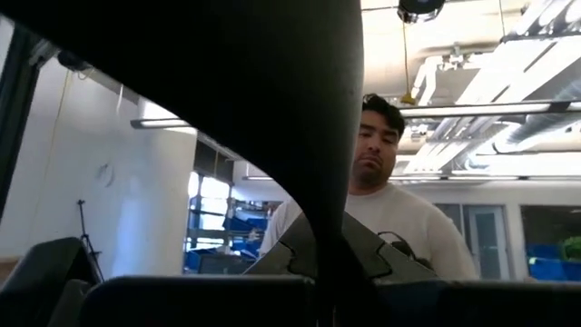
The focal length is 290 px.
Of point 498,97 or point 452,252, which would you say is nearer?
point 452,252

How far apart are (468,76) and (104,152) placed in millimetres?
3814

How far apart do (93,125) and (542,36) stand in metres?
3.844

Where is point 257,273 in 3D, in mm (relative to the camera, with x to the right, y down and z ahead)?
(-7, 21, 59)

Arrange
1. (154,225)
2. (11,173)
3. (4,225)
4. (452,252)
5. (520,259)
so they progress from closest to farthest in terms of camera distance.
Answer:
1. (11,173)
2. (452,252)
3. (4,225)
4. (154,225)
5. (520,259)

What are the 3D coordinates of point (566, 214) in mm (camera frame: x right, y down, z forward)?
(3877, 686, 4137)

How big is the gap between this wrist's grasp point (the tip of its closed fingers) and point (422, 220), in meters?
0.742

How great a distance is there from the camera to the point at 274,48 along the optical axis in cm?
6.3

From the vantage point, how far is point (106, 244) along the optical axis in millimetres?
3039

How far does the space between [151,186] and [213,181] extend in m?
1.304

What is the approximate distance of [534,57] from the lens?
215.1cm

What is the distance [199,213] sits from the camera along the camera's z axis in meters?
4.289

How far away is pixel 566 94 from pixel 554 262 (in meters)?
1.479

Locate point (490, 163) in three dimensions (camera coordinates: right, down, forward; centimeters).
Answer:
(300.7, -3.9, 444.0)

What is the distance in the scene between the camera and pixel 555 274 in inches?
100.86

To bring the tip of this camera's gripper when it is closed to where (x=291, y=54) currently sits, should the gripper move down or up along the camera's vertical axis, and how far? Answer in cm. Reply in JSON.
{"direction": "up", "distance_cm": 4.4}

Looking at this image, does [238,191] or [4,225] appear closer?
[4,225]

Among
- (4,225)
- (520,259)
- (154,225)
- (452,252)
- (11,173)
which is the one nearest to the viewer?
(11,173)

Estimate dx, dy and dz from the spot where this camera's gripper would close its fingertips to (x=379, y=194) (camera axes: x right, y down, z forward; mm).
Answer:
(239, 62, 735)

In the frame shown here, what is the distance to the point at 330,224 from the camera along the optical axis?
0.080 m

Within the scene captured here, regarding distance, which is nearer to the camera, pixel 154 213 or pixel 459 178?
pixel 154 213

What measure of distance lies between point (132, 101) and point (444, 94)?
347.7 centimetres

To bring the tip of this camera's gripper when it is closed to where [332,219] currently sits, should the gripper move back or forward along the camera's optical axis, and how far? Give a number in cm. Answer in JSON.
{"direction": "back", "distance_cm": 3.0}

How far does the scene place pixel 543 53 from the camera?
210.8cm

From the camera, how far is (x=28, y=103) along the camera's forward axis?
491 mm

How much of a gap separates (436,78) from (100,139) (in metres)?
3.524

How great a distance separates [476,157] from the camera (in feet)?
14.779
